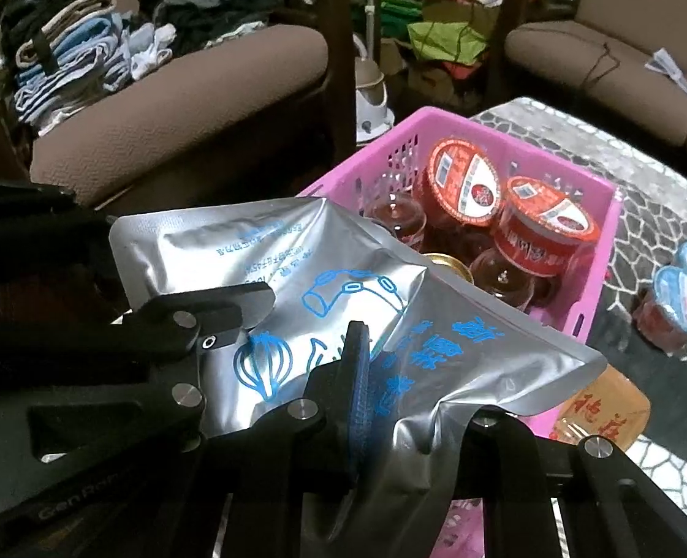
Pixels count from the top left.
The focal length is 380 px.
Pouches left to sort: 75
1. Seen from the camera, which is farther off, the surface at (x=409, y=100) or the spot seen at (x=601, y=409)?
surface at (x=409, y=100)
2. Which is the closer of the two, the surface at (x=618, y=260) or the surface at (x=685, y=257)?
surface at (x=685, y=257)
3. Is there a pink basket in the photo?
Yes
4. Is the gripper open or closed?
Partly open
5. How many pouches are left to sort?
75 pouches
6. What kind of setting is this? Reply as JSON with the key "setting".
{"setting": "cluttered living room"}
